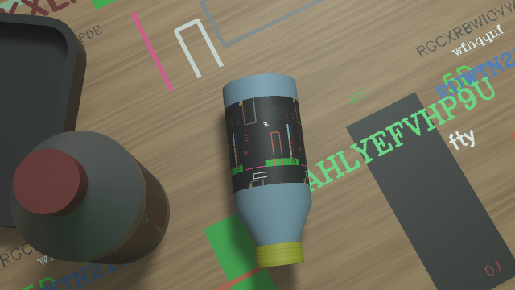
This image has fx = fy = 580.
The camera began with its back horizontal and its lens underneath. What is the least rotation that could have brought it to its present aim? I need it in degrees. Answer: 13°.
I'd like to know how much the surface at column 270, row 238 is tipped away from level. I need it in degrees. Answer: 32°.
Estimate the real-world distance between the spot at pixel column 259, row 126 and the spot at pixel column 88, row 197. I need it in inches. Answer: 5 inches.
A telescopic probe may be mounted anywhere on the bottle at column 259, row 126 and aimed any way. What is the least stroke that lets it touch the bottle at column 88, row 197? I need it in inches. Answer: 2 inches.
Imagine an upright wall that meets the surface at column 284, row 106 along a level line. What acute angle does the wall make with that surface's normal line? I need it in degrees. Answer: 34°.
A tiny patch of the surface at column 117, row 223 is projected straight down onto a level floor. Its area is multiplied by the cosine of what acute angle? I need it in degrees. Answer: 53°.
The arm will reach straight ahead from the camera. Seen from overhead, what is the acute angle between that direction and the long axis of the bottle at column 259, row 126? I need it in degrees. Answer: 5°.
